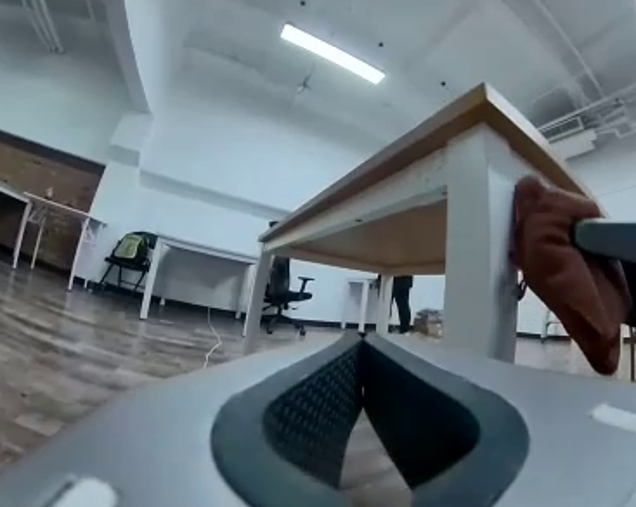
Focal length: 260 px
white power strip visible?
No
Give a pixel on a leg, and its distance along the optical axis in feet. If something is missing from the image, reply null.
(479, 248), 0.6 ft
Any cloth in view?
Yes
